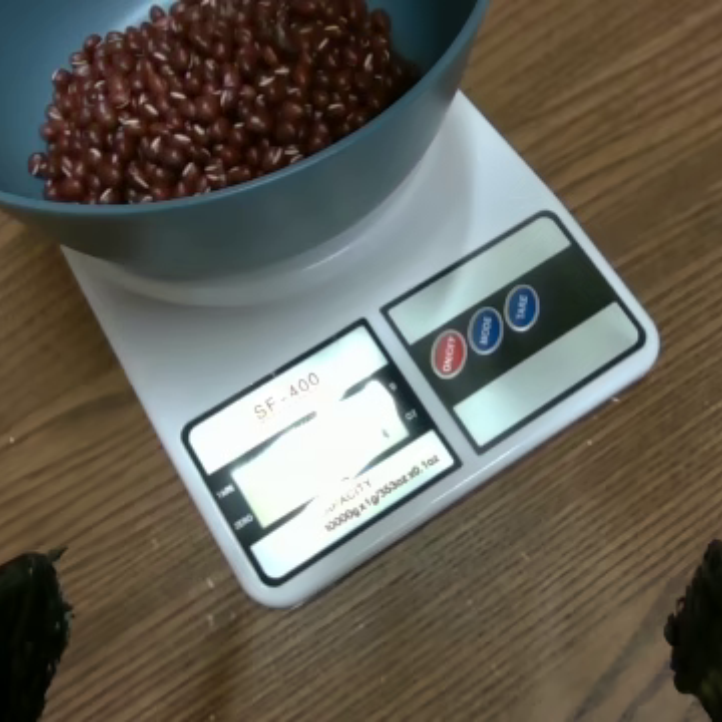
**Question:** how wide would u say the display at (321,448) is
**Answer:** 6.8 cm

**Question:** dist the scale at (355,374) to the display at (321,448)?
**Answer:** 2.5 cm

